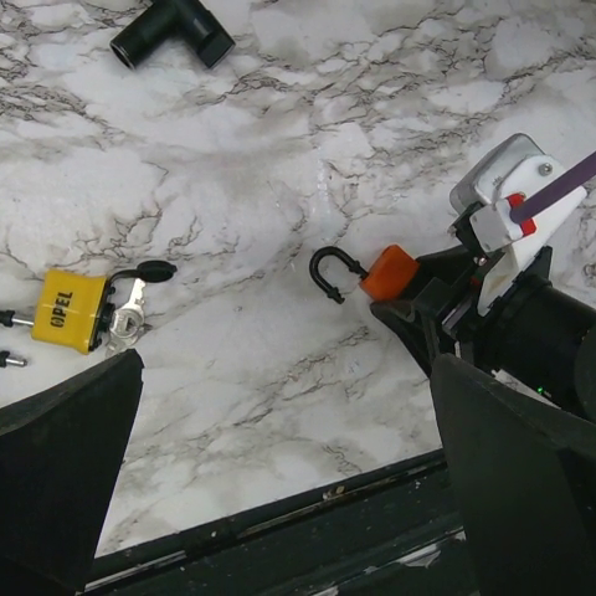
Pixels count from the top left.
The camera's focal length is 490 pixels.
Counting only the direction the gripper points, the padlock near (75, 311) is ahead of the jaw tips by 10.0 centimeters.
Aligning the TCP with the padlock near (75, 311) requires a shift to the left.
Relative to the end effector, the black T-shaped pipe fitting falls on the left.
Projected onto the approach axis, the distance from the fingertips to the black T-shaped pipe fitting comes to 25.1 centimeters.
